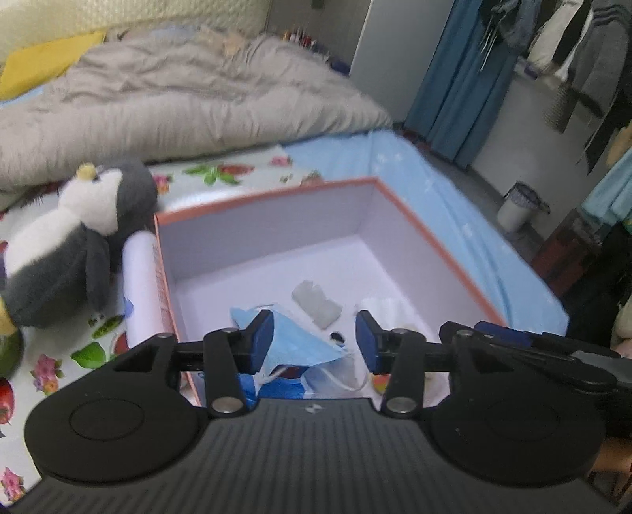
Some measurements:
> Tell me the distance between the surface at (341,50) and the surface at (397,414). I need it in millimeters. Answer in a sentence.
In the real scene, the surface at (341,50) and the surface at (397,414) are separated by 2005 mm, point to point.
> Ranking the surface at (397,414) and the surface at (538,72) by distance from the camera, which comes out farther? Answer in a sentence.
Of the surface at (397,414) and the surface at (538,72), the one farther from the camera is the surface at (538,72).
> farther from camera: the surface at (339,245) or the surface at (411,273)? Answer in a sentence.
Between the surface at (339,245) and the surface at (411,273), the greater distance from the camera belongs to the surface at (339,245).
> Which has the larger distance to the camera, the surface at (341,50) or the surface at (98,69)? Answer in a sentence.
Of the surface at (341,50) and the surface at (98,69), the more remote from the camera is the surface at (341,50).
